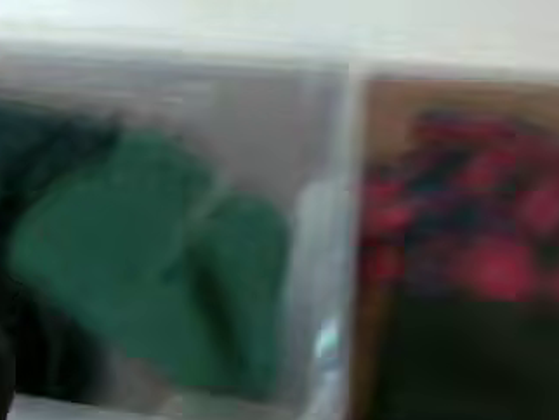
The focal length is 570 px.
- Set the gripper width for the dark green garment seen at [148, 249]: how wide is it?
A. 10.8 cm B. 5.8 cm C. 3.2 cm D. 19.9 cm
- A.
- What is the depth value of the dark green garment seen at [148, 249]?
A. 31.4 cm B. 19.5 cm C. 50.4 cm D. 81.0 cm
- A.
